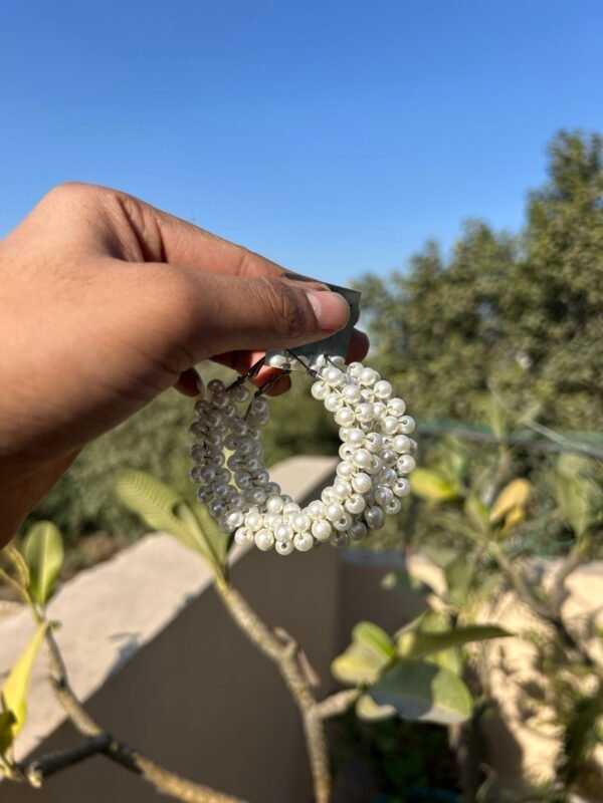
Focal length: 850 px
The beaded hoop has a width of 0.073 m.
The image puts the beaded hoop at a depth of 0.266 m.
